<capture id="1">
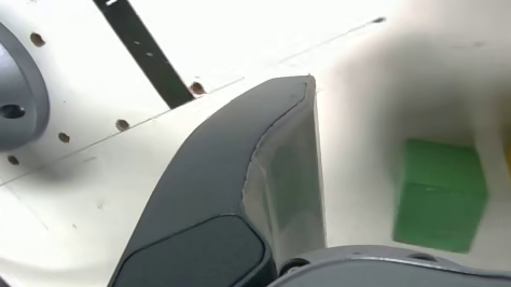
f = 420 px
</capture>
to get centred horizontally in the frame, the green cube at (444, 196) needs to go left.
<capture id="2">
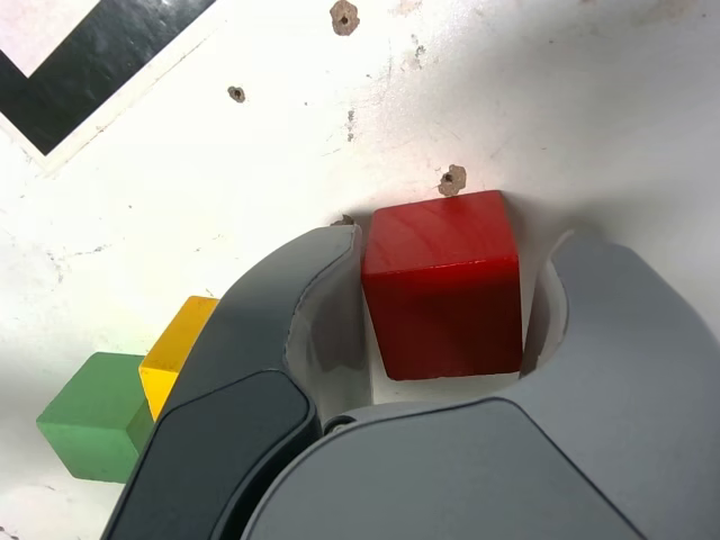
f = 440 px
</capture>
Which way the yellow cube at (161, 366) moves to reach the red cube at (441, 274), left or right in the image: right.
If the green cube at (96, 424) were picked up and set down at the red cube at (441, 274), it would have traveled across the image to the right.
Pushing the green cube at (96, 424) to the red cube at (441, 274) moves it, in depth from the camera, closer
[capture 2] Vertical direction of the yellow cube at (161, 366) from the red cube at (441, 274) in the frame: down
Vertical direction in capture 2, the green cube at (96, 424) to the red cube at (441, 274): up.
